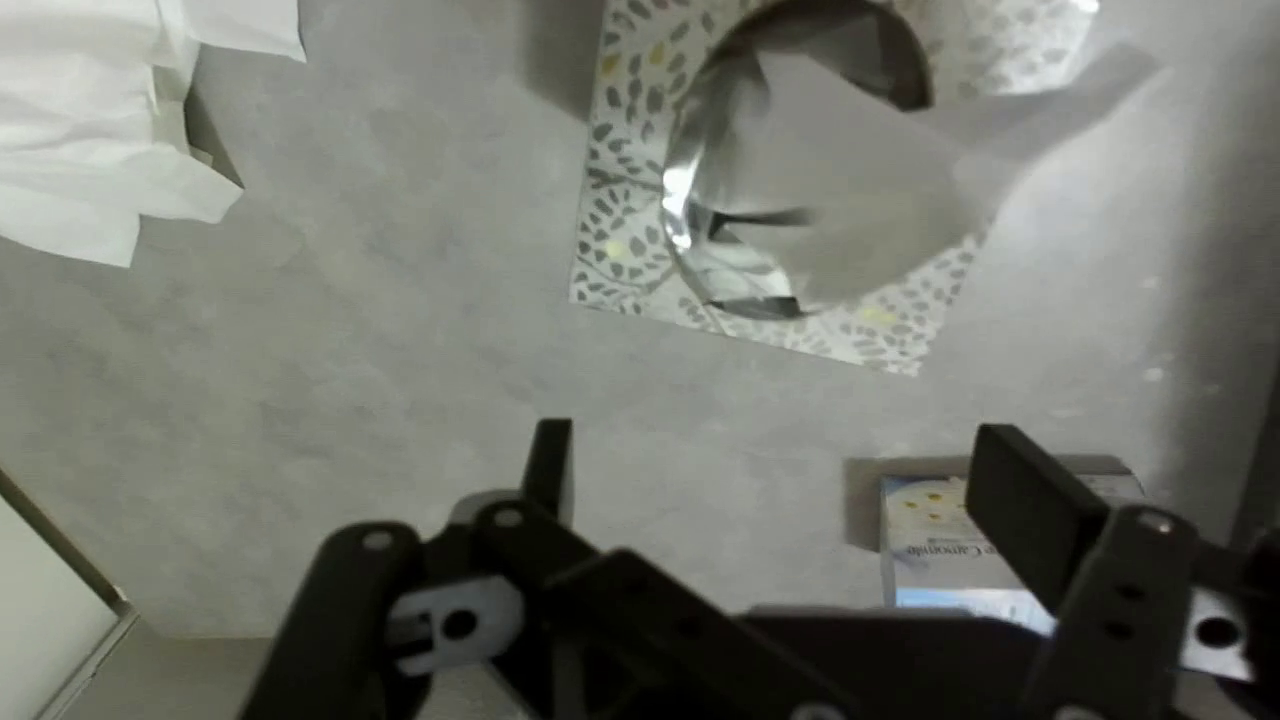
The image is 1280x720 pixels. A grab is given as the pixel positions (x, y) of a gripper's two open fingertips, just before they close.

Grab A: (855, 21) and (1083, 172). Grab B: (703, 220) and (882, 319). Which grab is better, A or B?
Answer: A

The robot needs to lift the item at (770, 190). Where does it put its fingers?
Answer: [[814, 40], [1032, 213]]

